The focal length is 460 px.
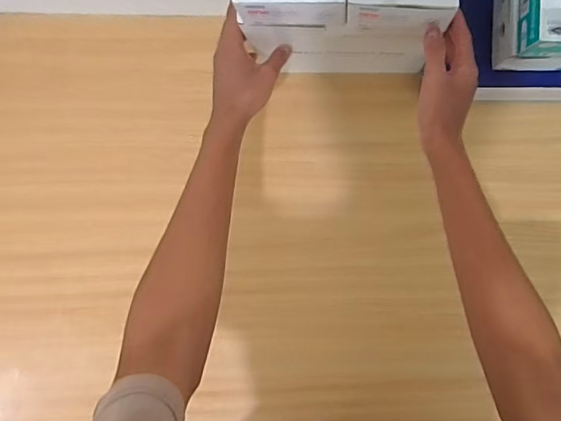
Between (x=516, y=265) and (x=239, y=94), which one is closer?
(x=516, y=265)

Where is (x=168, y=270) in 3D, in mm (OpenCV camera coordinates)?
(-86, 47, 405)

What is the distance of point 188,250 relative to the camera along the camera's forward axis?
1.355 ft

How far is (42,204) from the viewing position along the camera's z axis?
2.409 ft

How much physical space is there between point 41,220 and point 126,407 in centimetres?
48.8

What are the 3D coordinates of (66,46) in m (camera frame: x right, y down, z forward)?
(-0.294, -0.236, 0.705)

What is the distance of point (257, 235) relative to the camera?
0.65 metres

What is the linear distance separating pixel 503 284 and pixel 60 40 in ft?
2.19

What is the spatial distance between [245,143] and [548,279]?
1.542 ft

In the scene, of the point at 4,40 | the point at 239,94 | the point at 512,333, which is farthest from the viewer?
the point at 4,40

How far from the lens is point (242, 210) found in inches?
25.54

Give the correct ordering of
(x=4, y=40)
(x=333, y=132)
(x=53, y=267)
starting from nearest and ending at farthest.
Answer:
(x=333, y=132)
(x=4, y=40)
(x=53, y=267)

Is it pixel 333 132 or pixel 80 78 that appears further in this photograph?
pixel 80 78

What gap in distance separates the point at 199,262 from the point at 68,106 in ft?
1.44

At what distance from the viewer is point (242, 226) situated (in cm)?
65.0

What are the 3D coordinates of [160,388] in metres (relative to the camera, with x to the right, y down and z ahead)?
(-0.077, 0.119, 0.342)

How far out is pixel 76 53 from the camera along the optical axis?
2.338 ft

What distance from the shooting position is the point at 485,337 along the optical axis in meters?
0.38

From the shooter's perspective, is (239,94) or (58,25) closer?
(239,94)

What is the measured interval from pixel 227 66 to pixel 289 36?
0.10 meters

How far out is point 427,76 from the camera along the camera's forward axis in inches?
16.07

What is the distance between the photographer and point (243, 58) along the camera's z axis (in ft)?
1.60

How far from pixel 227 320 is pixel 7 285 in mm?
311
